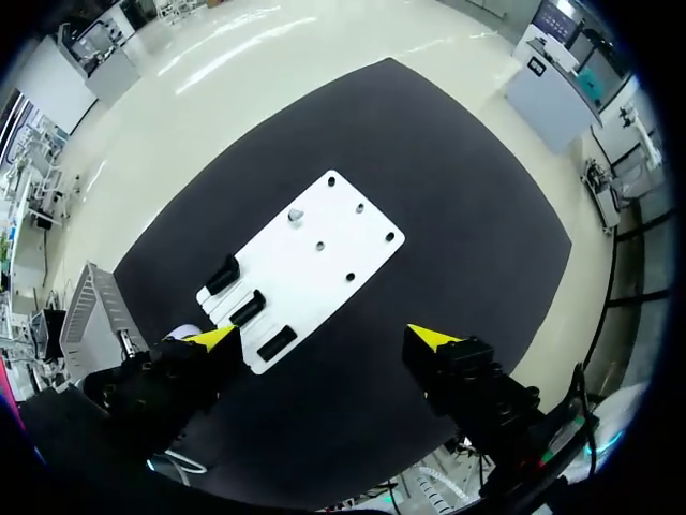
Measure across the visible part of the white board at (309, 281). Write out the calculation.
Real size ~ 15.8 cm
Edge pixels: (261, 231), (336, 310)
Size in the image = sqrt((336 - 261)**2 + (310 - 231)**2) = 109 px
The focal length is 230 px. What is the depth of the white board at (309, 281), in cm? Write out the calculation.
Distance from the camera = focal length * real size / size in the image = 230 * 15.8 / 109 = 33.3 cm
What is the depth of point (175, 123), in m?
0.398
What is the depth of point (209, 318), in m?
0.306
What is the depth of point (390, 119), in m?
0.376
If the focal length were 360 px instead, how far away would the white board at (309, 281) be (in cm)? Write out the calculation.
Distance from the camera = focal length * real size / size in the image = 360 * 15.8 / 109 = 52.2 cm
